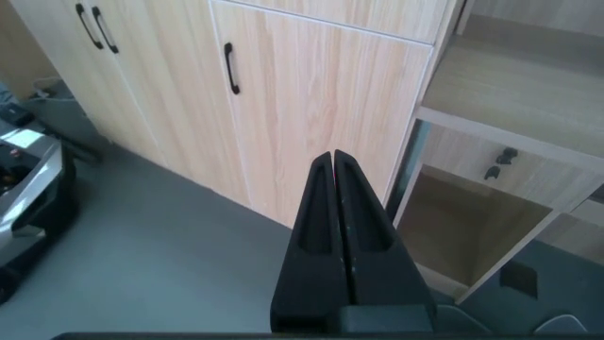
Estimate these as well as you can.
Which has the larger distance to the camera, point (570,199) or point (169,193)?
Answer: point (169,193)
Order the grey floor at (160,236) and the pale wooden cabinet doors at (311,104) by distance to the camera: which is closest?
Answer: the pale wooden cabinet doors
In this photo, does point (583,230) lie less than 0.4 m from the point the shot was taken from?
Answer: no
